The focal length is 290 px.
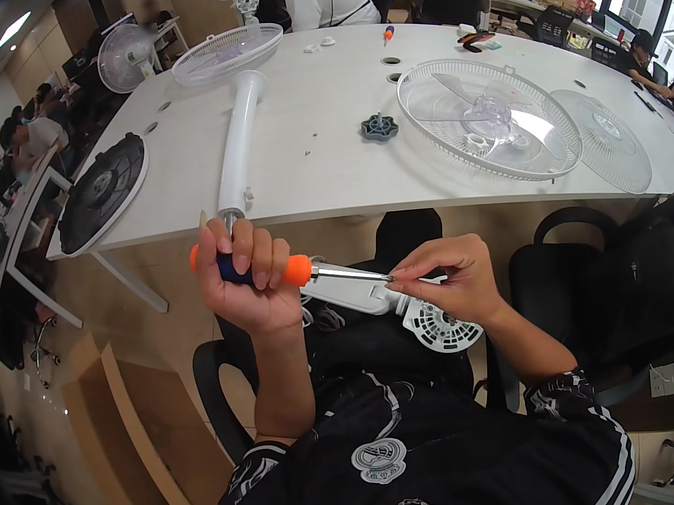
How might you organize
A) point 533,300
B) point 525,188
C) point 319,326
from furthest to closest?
point 533,300
point 319,326
point 525,188

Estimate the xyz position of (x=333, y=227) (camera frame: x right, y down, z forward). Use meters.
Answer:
(-0.016, -0.123, 1.377)

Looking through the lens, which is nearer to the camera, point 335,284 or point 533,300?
point 335,284

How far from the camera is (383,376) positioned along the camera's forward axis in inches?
14.92

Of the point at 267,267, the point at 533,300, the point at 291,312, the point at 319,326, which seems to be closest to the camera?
the point at 267,267

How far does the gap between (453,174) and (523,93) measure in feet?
1.345

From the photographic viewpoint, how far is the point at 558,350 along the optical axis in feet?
0.901

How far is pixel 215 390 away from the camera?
0.447 metres

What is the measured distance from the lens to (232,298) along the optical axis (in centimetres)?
21.3

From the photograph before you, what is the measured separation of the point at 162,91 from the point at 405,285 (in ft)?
4.289

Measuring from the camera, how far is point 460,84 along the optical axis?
62.6cm

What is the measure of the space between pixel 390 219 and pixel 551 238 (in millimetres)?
653

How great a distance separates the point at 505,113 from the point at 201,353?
2.674 ft

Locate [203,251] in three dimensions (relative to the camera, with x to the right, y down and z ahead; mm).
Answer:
(-101, -1, 197)

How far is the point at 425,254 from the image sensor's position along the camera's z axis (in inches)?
9.71

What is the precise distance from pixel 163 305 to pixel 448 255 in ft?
4.666

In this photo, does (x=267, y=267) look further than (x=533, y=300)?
No

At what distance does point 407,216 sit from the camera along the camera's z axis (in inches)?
45.72

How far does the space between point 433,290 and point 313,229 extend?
1.133 metres

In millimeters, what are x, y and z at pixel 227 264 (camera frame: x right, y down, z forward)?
(-88, 10, 217)

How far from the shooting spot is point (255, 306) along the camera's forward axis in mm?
226

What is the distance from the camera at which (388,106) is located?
0.612 meters

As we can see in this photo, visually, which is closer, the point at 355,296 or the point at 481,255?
the point at 481,255
